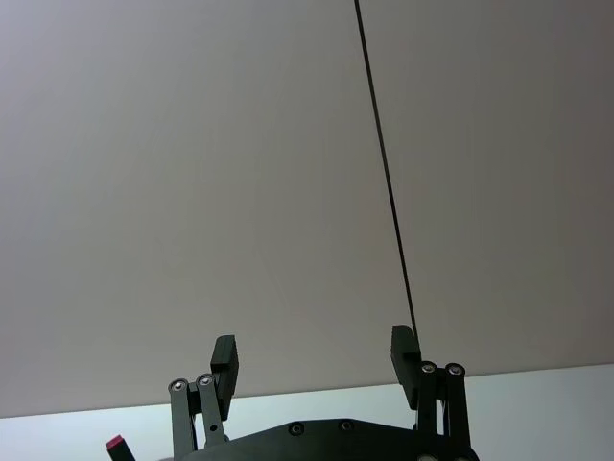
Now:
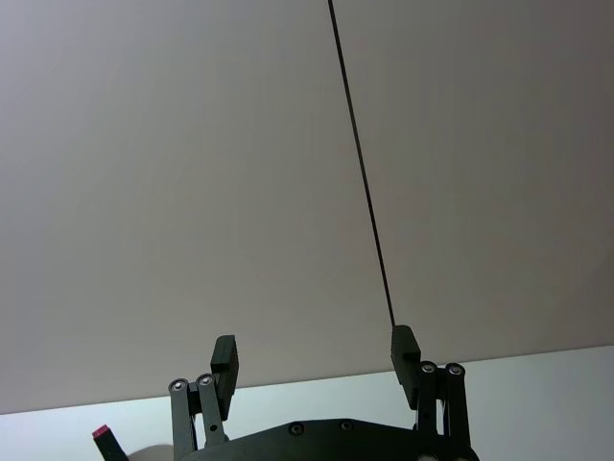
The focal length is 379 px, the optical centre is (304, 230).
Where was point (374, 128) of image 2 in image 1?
[393, 125]
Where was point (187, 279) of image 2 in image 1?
[194, 282]
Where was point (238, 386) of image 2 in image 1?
[242, 393]
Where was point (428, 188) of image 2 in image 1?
[449, 190]
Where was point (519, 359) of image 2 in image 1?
[544, 373]
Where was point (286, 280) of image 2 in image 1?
[297, 285]
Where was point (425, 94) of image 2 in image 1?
[448, 90]
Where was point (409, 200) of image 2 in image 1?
[429, 202]
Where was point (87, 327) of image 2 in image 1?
[91, 329]
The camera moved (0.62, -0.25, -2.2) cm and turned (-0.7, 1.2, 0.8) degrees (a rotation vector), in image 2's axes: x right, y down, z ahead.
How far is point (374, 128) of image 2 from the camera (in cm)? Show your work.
Match in image 1: (393, 125)
Lens distortion: small
With the camera's turn undone = (393, 125) rotated by (0.7, -1.2, -0.8) degrees = (383, 119)
Parallax in x = 383 - 374 = 9 px, too small to triangulate
Depth by eye ≈ 41.7 cm
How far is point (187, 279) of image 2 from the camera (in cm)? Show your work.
Match in image 1: (194, 282)
Lens distortion: small
With the camera's turn undone = (194, 282) rotated by (0.7, -1.2, -0.8) degrees = (186, 279)
Parallax in x = 186 - 187 = -1 px, too small to triangulate
Depth by eye ≈ 51.7 cm
